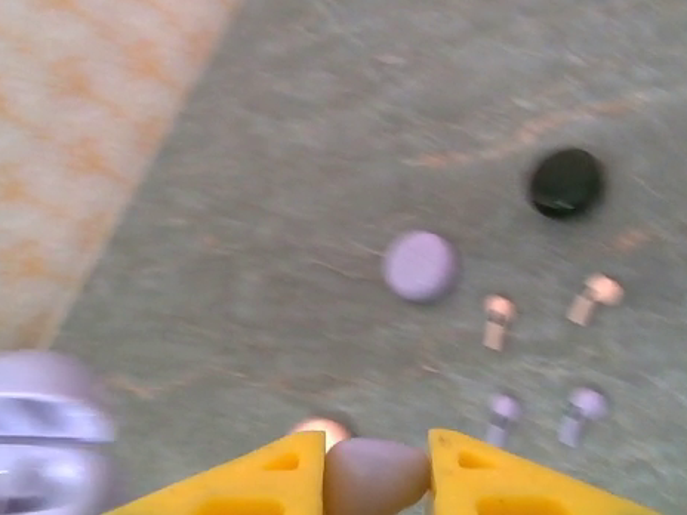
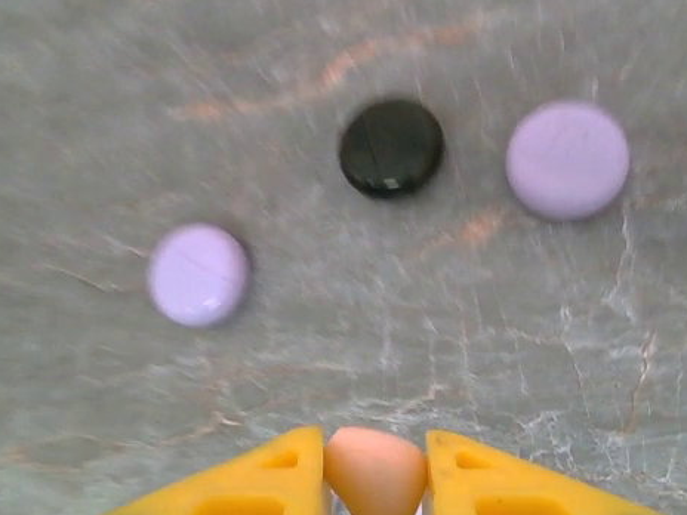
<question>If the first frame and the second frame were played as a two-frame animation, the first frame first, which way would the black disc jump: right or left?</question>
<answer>left</answer>
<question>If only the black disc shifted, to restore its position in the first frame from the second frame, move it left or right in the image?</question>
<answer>right</answer>
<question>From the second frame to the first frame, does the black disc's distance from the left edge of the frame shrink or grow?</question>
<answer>grow</answer>
